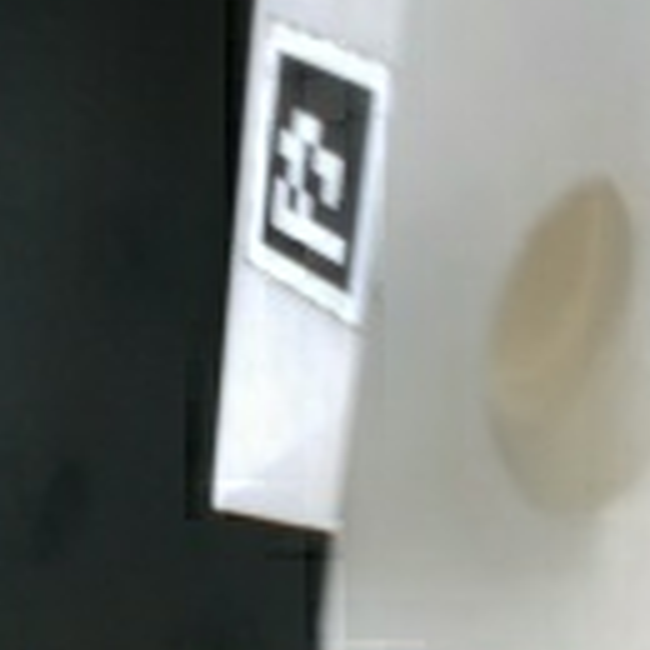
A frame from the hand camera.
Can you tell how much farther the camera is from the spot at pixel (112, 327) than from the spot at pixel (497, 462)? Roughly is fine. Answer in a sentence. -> It's 6 centimeters deeper.
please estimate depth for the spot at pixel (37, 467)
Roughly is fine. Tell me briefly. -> Somewhere near 16 centimeters.
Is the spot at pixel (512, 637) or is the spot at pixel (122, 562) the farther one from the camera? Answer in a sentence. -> The spot at pixel (122, 562) is farther.
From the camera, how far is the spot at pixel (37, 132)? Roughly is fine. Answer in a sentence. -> It's about 15 centimeters away.
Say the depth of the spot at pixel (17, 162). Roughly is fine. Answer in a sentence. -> That's 15 centimeters.
